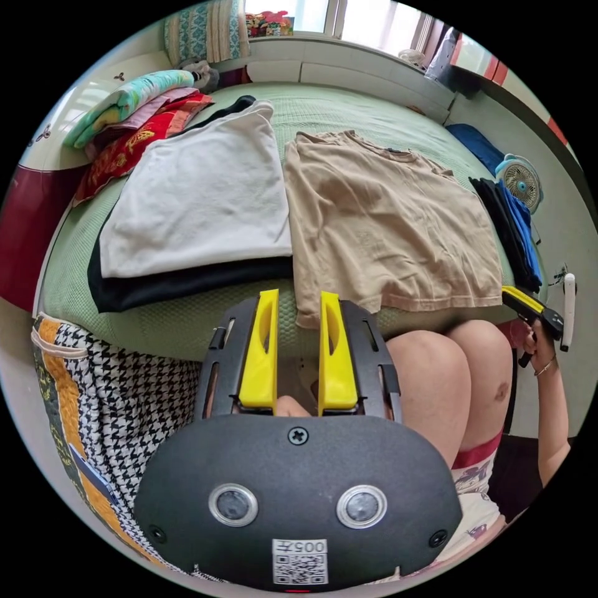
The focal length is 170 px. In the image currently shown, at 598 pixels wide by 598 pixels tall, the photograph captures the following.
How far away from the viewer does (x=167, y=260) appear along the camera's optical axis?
6.82 inches

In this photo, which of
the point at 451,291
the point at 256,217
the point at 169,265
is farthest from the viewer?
the point at 451,291

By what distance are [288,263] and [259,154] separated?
0.18m

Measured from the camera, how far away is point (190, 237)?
0.18 meters

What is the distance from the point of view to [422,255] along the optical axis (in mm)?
253

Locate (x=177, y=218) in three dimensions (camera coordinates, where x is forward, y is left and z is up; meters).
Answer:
(0.177, 0.160, 0.109)

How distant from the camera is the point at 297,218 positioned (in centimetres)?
24.1

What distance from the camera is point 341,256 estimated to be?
0.808 feet

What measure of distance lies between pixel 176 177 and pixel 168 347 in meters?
0.26

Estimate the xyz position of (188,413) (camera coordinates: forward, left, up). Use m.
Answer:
(0.407, 0.348, -0.338)

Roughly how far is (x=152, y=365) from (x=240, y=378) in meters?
0.44

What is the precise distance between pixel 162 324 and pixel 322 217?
0.29m

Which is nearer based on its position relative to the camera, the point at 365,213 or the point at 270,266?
the point at 270,266

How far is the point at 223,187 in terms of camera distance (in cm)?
19.6

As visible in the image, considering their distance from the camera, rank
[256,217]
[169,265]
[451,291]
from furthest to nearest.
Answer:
1. [451,291]
2. [256,217]
3. [169,265]

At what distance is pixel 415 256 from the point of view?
0.25 metres

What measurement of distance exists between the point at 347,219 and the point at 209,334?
269 millimetres

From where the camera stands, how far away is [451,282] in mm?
243

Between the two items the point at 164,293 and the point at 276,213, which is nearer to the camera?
the point at 164,293

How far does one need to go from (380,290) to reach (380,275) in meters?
0.02

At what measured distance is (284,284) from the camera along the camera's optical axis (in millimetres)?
227

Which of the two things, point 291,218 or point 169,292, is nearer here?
point 169,292

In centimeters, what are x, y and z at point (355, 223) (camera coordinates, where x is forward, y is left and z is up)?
(25.7, -8.6, 12.7)
